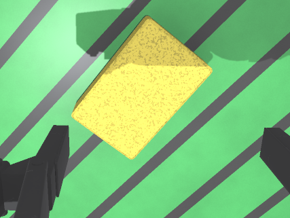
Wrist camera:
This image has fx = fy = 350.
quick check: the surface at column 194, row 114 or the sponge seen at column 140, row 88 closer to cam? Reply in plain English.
Should be the sponge seen at column 140, row 88.

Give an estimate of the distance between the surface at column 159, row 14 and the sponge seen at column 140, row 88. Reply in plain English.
They're about 6.2 centimetres apart.

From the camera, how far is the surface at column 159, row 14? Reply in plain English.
Roughly 27.6 centimetres from the viewpoint.

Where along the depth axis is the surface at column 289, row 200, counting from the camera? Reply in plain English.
Maybe 34.2 centimetres.

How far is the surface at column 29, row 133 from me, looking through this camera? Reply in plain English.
30.4 centimetres.

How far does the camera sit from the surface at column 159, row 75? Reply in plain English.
The camera is 25.9 centimetres from the surface at column 159, row 75.

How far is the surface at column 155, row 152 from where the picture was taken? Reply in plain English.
Around 31.7 centimetres.

